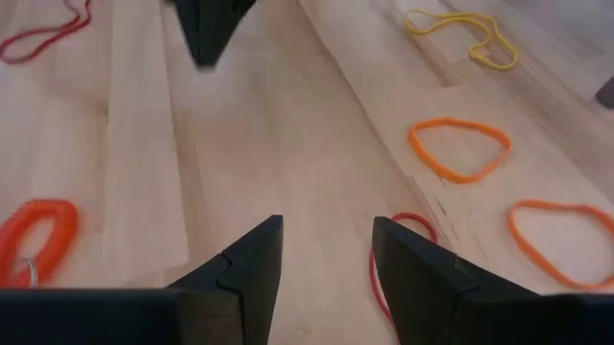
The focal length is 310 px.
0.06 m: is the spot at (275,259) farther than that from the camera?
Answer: Yes.
